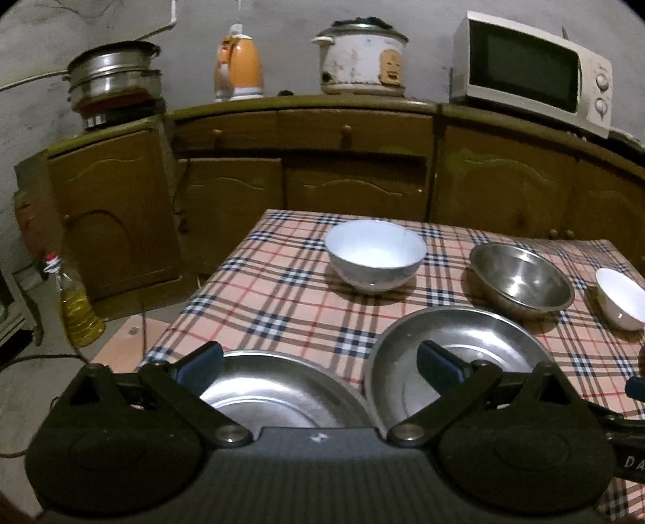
Between the wide white bowl located at (375, 255) and the microwave, the more distant from the lens is the microwave.
The estimated width of the wide white bowl located at (375, 255) is 5 in.
Of the steel bowl located at (520, 281) and the rice cooker, the one sitting further away is the rice cooker.
